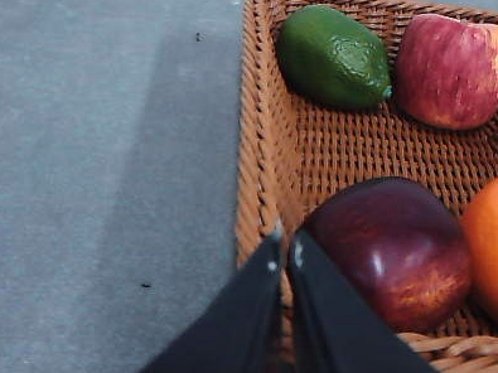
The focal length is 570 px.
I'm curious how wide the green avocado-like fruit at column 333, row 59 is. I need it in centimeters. 5.7 cm
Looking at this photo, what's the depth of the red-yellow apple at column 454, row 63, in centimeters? 33.6 cm
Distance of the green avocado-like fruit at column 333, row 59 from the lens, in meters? 0.351 m
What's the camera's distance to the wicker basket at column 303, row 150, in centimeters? 33.7 cm
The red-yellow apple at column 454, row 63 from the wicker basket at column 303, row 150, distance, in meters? 0.102 m
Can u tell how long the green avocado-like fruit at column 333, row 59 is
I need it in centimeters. 8.0 cm
